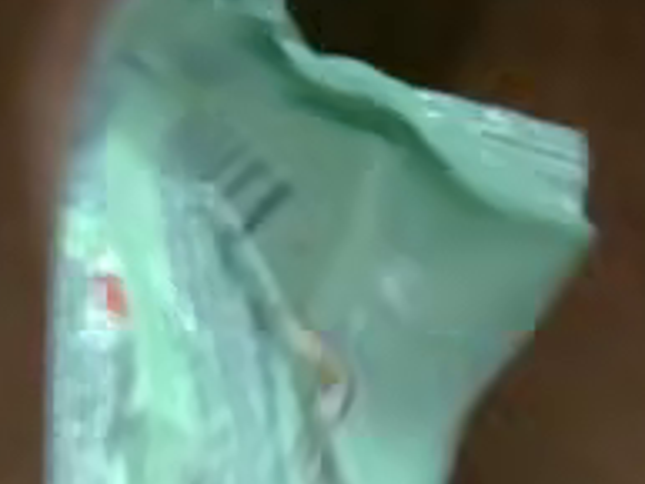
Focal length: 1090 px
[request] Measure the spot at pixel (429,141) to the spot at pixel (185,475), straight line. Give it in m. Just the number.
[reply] 0.050
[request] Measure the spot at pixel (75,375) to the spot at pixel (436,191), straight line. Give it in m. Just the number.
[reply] 0.055
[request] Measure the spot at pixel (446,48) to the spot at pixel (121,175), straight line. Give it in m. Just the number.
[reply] 0.046
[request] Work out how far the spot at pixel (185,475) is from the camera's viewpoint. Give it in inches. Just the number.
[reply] 5.0
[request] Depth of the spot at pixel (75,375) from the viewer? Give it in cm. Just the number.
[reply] 13.7
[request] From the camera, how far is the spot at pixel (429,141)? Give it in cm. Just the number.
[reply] 10.9
